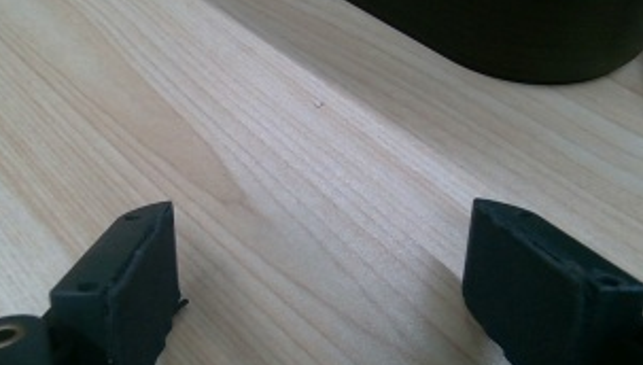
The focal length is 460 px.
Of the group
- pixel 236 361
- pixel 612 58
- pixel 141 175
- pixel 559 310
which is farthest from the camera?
pixel 612 58

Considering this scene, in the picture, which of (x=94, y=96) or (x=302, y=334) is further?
(x=94, y=96)

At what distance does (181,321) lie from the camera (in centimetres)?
9.9

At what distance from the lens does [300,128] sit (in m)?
0.130

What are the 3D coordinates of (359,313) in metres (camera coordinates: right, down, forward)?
(0.008, 0.029, 0.103)

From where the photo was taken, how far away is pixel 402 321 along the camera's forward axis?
10.3cm

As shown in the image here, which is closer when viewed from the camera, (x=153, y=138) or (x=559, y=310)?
(x=559, y=310)

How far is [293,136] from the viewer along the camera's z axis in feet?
0.421

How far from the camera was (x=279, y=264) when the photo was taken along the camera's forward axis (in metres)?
0.108

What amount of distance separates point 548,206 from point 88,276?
108 mm

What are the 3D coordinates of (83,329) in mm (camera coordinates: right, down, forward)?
(-32, 20, 58)

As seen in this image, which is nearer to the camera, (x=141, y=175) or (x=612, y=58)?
(x=141, y=175)

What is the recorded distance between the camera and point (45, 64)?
0.451 feet

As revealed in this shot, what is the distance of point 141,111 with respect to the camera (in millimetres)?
130

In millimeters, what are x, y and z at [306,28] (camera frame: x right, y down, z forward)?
(-5, -50, 152)

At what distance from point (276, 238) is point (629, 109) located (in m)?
0.110

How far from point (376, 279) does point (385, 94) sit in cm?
5.8

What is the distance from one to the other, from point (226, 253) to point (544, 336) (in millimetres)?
67

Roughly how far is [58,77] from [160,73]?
3.1 centimetres

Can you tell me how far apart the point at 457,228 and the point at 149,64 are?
102mm

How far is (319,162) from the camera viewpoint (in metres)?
0.124

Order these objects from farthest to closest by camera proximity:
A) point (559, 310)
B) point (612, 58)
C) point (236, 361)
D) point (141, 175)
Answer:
1. point (612, 58)
2. point (141, 175)
3. point (236, 361)
4. point (559, 310)

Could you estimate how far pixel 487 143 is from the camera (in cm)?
13.1
